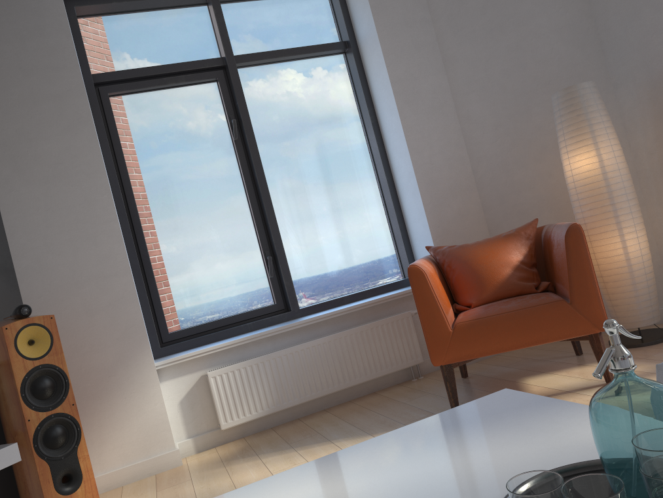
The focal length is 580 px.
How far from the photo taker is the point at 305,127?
14.1ft

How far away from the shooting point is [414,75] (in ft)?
13.4

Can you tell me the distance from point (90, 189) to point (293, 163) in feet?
4.76

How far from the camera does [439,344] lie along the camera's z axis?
2943 mm

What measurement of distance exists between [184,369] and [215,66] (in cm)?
209

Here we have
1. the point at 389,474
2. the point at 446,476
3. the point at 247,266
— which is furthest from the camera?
the point at 247,266

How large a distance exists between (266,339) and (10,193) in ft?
5.60

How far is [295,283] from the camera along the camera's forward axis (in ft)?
13.6

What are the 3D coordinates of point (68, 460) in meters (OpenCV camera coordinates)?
(-1.23, 0.99, 2.72)

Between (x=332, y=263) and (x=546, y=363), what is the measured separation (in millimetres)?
1605

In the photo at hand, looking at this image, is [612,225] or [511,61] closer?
[612,225]

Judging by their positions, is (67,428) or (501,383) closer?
(67,428)

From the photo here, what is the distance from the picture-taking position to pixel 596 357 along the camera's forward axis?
2827mm

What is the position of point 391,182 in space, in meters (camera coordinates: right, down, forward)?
(0.45, -0.49, 4.32)

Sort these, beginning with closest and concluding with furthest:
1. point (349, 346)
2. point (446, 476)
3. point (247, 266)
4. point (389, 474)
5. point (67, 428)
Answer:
point (446, 476) < point (389, 474) < point (67, 428) < point (349, 346) < point (247, 266)

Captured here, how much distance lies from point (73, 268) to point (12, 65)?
3.98 ft

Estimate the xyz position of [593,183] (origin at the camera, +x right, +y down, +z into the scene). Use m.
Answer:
(1.50, -0.37, 3.33)

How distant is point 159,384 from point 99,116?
5.74 ft

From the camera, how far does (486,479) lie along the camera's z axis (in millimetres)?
1052

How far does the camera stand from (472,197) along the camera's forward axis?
412cm

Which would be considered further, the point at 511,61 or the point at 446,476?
the point at 511,61

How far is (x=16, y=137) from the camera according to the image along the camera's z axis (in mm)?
3272

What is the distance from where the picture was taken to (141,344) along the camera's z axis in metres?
3.36
